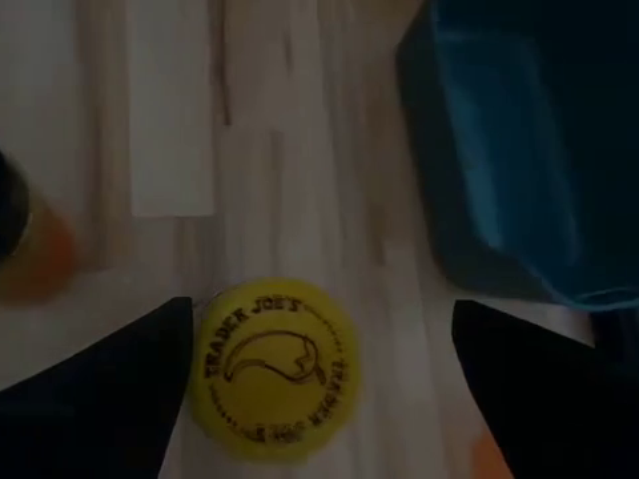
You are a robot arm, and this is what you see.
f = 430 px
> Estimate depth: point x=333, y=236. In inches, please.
It's roughly 9.8 inches from the lens.
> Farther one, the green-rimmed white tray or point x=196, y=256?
The camera can't see the green-rimmed white tray from here.
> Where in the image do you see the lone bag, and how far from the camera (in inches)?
I'd need a view that shows the lone bag, and this one doesn't.
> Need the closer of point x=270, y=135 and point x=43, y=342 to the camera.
Point x=43, y=342 is closest.
